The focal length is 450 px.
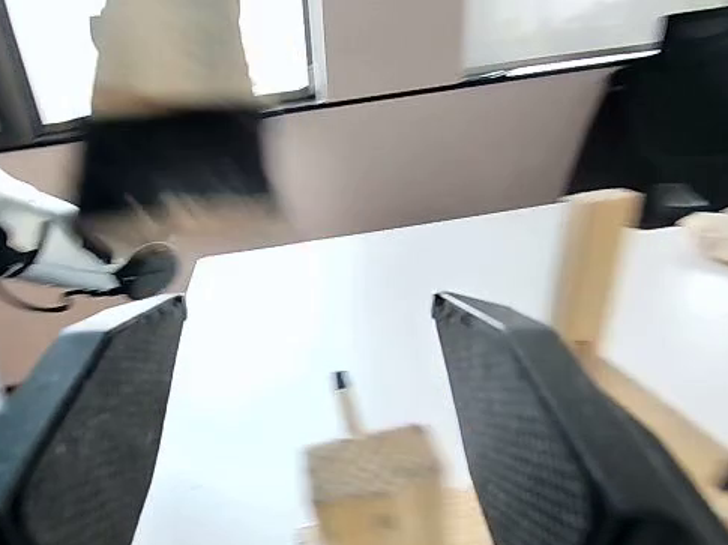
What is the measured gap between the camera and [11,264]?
0.42m

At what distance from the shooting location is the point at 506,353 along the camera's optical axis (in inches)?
2.86

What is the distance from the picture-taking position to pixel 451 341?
99mm

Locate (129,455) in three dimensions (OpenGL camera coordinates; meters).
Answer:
(-0.039, -0.030, -0.073)

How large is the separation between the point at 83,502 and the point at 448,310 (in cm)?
7.4

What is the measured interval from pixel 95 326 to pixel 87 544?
0.03m

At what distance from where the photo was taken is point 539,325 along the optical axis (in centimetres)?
7.7

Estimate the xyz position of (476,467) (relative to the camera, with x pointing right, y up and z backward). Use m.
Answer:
(0.020, -0.035, -0.084)

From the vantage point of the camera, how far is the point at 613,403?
6.4 cm

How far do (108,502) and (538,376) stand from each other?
66 millimetres

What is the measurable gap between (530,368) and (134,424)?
6.4 cm

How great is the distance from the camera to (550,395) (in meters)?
0.06

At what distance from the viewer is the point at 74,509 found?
0.06 m

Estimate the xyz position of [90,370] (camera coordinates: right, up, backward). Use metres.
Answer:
(-0.040, -0.014, -0.063)

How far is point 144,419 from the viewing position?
7.9cm

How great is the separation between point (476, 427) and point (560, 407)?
25 millimetres

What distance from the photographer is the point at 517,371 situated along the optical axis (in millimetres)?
69
